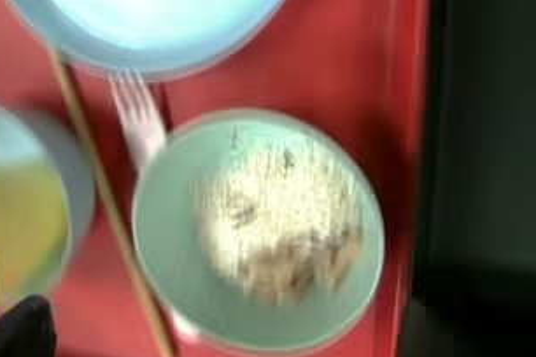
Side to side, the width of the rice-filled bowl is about 5.0 inches.
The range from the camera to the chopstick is 13.4 inches.
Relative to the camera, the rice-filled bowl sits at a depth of 11.9 inches.
